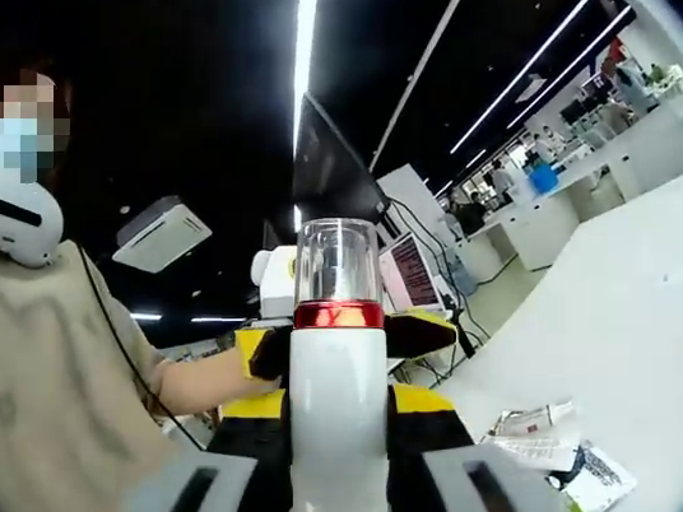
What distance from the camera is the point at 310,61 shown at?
5.122 feet

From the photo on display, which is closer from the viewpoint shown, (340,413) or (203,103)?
(340,413)

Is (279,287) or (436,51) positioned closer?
(279,287)

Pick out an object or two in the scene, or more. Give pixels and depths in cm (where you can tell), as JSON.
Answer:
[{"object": "beige shirt", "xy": [26, 412]}, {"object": "table", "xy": [650, 348]}, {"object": "flat sachet", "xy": [593, 482]}, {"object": "small tube", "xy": [535, 417], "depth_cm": 25.1}]

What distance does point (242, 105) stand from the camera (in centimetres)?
189.6

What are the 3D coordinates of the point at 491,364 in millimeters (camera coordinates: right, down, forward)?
(346, 247, 511)

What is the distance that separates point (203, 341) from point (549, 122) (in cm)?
947.2

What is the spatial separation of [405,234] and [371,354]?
638 millimetres

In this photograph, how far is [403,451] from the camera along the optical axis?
0.063m

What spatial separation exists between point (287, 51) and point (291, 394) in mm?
2269

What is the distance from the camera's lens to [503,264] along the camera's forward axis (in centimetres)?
340.5

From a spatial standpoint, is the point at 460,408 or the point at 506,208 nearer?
the point at 460,408

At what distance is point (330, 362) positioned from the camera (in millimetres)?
93

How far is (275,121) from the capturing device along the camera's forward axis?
2.296 m

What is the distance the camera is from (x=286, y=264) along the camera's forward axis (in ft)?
0.744

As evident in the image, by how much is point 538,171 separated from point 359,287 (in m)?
3.032

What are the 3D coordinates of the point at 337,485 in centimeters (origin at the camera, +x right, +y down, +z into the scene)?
(-0.2, 8.8, 7.5)

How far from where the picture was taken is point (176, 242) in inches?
102.41
